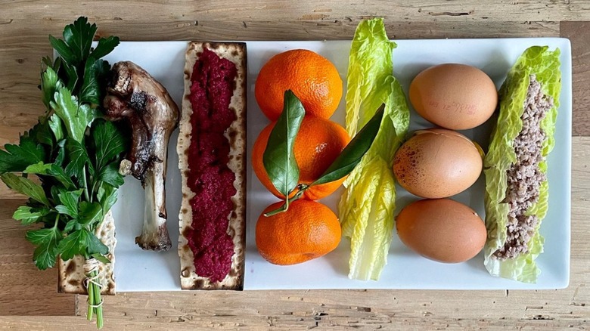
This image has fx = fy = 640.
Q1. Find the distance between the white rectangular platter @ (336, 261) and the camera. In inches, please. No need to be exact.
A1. 17

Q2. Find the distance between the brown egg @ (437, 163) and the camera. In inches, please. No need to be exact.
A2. 16

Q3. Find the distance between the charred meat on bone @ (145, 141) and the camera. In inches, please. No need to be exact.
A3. 17

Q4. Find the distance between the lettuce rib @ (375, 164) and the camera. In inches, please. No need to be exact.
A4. 17

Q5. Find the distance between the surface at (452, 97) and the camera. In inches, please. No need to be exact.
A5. 16

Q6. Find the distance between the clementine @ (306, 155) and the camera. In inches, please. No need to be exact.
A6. 15

